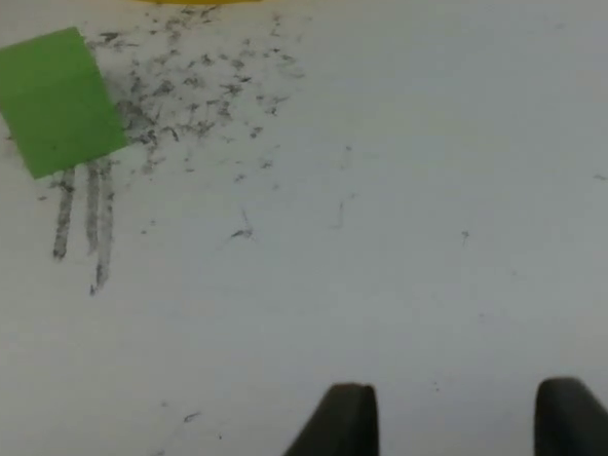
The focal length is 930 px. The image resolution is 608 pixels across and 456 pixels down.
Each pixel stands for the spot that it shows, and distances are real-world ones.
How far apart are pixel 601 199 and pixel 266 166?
0.382 ft

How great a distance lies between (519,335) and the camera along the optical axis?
26.1cm

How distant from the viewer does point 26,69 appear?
335mm

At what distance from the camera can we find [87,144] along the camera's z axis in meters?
0.34

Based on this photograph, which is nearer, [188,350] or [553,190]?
[188,350]

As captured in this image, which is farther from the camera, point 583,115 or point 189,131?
point 189,131

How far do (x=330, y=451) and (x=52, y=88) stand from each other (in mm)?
257

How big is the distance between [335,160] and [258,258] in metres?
0.05

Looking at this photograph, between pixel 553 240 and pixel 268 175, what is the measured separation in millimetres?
102

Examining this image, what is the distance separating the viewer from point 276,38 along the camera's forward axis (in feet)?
1.28

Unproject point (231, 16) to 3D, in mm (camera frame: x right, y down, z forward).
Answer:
(-31, -91, 406)

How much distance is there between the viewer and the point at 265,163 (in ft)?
1.09

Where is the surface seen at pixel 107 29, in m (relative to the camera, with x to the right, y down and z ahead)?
(-0.084, -0.085, 0.412)

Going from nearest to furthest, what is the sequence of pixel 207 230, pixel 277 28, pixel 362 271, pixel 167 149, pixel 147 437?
pixel 147 437 → pixel 362 271 → pixel 207 230 → pixel 167 149 → pixel 277 28

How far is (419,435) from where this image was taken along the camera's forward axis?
244mm

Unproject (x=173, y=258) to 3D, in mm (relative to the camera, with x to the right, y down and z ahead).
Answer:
(-42, 10, 306)

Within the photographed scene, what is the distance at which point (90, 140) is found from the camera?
34.4 cm

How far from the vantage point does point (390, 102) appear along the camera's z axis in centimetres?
34.8

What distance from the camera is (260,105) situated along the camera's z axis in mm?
359

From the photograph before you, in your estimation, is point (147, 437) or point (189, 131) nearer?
point (147, 437)

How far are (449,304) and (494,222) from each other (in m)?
0.04

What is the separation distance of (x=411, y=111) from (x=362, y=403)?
24.2cm

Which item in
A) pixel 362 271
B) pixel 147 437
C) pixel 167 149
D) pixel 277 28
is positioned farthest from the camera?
pixel 277 28
